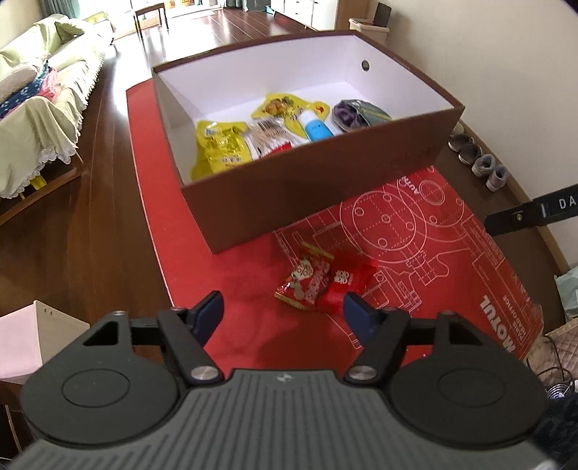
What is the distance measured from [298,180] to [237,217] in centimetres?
6.5

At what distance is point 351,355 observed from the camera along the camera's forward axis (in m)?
0.23

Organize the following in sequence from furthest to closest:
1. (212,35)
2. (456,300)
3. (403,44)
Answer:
(212,35), (403,44), (456,300)

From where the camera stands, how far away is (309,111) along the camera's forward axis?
1.182 feet

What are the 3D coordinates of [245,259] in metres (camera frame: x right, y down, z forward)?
(-0.042, 0.031, 0.284)

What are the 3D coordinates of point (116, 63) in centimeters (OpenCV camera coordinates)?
(-176.7, -175.0, 200.3)

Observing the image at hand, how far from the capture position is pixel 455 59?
1246 mm

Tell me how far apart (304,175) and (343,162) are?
1.66 inches

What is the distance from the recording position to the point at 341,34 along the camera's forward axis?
1.186ft

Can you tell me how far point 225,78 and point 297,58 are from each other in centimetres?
12.5

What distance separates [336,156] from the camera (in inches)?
9.25

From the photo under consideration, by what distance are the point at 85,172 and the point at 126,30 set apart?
2.94m

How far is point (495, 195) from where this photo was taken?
1.24 meters

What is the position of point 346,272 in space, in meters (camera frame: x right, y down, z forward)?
(0.061, 0.041, 0.260)

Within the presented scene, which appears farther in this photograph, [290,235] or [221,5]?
[221,5]

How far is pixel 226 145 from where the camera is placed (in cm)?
34.0

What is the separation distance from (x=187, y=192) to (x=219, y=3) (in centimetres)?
443.4

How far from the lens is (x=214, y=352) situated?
0.772ft

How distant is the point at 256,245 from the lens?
29.2 centimetres

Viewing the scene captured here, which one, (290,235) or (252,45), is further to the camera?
(252,45)

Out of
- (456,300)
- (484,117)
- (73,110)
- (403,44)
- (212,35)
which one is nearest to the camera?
(456,300)

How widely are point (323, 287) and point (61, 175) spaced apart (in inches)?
63.14
